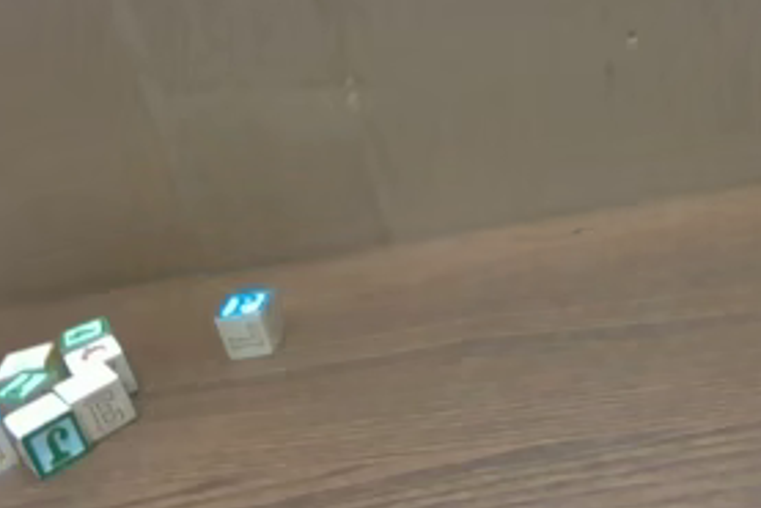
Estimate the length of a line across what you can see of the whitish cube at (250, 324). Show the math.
Physical size ≈ 4.2 cm
Edge pixels: (239, 291), (261, 356)
Size in pixels = √((261 - 239)² + (356 - 291)²) = 69 px
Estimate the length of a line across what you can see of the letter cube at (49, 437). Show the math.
Physical size ≈ 3.9 cm
Edge pixels: (30, 405), (67, 466)
Size in pixels = √((67 - 30)² + (466 - 405)²) = 71 px
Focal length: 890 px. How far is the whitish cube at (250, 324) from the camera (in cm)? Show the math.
Distance = focal length · physical size / size in pixels = 890 · 4.2 / 69 = 54.2 cm
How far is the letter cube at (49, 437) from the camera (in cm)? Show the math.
Distance = focal length · physical size / size in pixels = 890 · 3.9 / 71 = 48.9 cm
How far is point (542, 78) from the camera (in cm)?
59.2
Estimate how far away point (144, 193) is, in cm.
67.3
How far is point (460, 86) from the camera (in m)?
0.602
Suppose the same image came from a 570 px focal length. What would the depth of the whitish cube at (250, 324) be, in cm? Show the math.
Distance = focal length · physical size / size in pixels = 570 · 4.2 / 69 = 34.7 cm
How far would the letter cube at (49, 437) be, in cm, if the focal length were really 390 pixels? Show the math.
Distance = focal length · physical size / size in pixels = 390 · 3.9 / 71 = 21.4 cm
